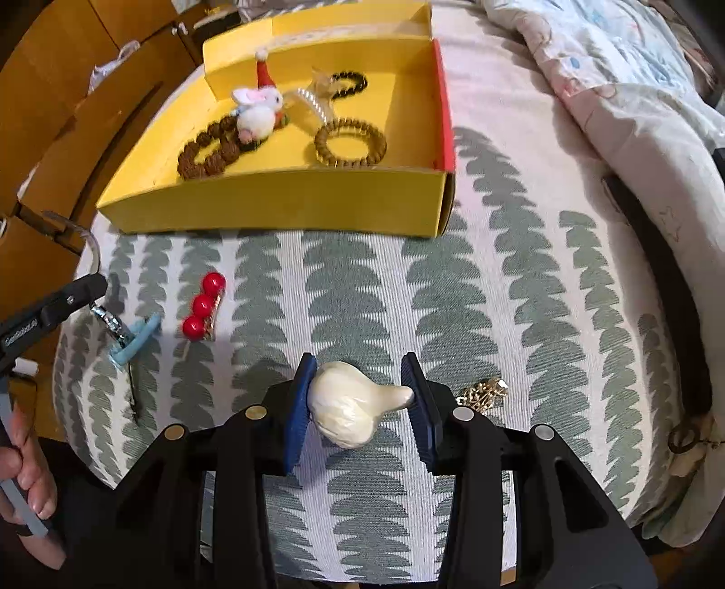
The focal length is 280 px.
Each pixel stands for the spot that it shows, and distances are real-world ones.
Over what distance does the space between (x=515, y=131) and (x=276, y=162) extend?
0.23 m

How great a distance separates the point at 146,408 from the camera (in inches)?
6.77

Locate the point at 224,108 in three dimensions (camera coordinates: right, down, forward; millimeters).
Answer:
(-185, -253, 297)

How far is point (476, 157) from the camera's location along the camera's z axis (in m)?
0.19

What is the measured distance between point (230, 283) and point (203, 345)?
0.172ft

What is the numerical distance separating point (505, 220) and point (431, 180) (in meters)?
0.09

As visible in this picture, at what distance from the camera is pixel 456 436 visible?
0.07m

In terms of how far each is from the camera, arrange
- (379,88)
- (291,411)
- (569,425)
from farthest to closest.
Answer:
(379,88) → (569,425) → (291,411)

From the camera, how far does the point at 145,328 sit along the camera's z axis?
0.613ft

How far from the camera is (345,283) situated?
0.17 meters

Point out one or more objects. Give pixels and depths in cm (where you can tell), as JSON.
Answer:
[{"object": "brown bead bracelet", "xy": [206, 153]}, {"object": "black bead ring", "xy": [349, 84]}, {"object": "yellow box", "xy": [271, 204], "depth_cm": 16.3}, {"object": "red ball hair clip", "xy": [204, 308], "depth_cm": 18.1}, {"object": "spiral hair tie", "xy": [351, 142]}, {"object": "plush rabbit", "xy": [258, 111], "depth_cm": 19.9}]

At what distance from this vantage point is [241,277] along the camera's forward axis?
19.8cm

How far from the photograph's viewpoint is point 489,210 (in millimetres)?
176

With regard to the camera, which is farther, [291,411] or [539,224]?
[539,224]

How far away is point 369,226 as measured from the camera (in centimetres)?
16.9

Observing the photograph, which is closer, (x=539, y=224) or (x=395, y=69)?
(x=539, y=224)

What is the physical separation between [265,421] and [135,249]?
0.28 m

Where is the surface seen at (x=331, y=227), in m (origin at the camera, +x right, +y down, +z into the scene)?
(-0.017, -0.041, 0.176)
